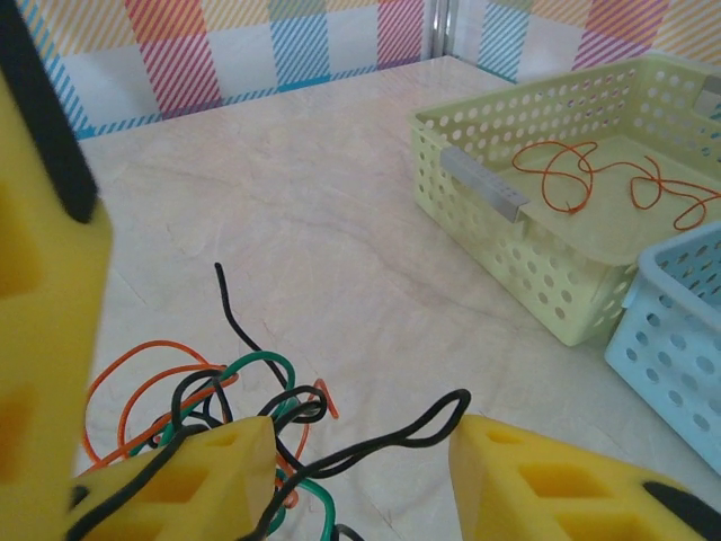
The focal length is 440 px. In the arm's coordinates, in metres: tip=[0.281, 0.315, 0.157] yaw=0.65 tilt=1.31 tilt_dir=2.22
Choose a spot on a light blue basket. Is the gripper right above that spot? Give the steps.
Light blue basket: at (665, 348)
Going straight down, the gripper lands: below the image
Error right in the image ≈ 0.155 m
Error up in the image ≈ 0.095 m
Image right, in the arm's axes = (cos(yaw), sin(yaw)) = (cos(0.65), sin(0.65)) = (0.796, 0.605)
Image up, in the arm's axes = (-sin(yaw), cos(yaw)) = (-0.605, 0.796)
Move = error right × image right + error up × image up = 0.155 × (0.796, 0.605) + 0.095 × (-0.605, 0.796) = (0.066, 0.169) m
Target = tip + move = (0.281, 0.315) + (0.066, 0.169) = (0.347, 0.484) m
Distance to move = √(0.066² + 0.169²) = 0.181 m
Lined up (within 0.02 m)? 0.181 ≥ 0.02, so no
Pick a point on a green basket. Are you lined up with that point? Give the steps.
Green basket: at (569, 267)
Going straight down, the gripper lands: below the image
Error right in the image ≈ 0.118 m
Error up in the image ≈ 0.142 m
Image right, in the arm's axes = (cos(yaw), sin(yaw)) = (cos(0.65), sin(0.65)) = (0.796, 0.605)
Image up, in the arm's axes = (-sin(yaw), cos(yaw)) = (-0.605, 0.796)
Move = error right × image right + error up × image up = 0.118 × (0.796, 0.605) + 0.142 × (-0.605, 0.796) = (0.008, 0.184) m
Target = tip + move = (0.281, 0.315) + (0.008, 0.184) = (0.289, 0.499) m
Distance to move = √(0.008² + 0.184²) = 0.184 m
Lined up (within 0.02 m)? 0.184 ≥ 0.02, so no
